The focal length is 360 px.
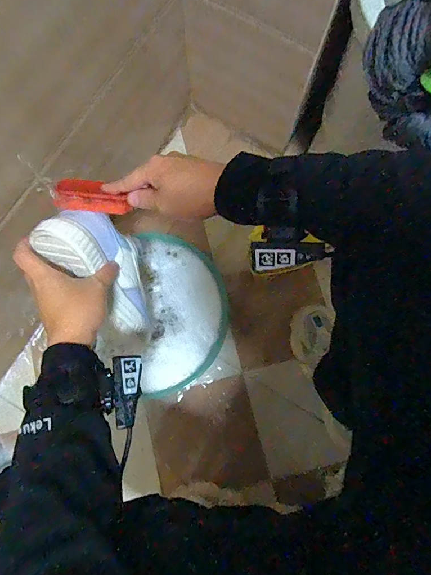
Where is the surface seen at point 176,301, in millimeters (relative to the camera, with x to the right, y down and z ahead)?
(-75, 27, 678)

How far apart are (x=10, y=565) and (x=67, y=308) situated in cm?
20.8

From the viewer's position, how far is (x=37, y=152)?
0.53 metres

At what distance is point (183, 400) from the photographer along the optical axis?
766 millimetres

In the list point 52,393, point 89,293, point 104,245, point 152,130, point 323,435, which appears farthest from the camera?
point 152,130

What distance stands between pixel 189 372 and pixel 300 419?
26.1 cm

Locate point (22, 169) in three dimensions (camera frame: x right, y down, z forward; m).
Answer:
(-0.287, -0.175, 0.520)

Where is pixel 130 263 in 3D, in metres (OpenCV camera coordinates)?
(-0.115, -0.032, 0.475)

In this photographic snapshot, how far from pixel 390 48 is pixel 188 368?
21.28 inches

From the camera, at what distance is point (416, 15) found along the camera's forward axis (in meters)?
0.36

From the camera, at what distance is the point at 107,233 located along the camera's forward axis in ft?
1.41

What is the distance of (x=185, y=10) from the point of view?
2.030 ft

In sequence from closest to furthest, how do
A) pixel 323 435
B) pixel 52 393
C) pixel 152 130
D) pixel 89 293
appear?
pixel 52 393
pixel 89 293
pixel 323 435
pixel 152 130

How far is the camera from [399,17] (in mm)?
377

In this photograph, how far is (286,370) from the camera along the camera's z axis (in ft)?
2.45

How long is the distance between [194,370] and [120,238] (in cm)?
30.6

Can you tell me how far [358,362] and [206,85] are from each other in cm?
63.9

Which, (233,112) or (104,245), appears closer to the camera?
(104,245)

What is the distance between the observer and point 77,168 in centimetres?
64.4

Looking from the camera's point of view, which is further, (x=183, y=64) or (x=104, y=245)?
(x=183, y=64)

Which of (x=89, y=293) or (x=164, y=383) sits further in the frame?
(x=164, y=383)

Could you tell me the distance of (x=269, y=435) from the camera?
738mm

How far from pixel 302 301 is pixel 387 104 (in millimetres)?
386
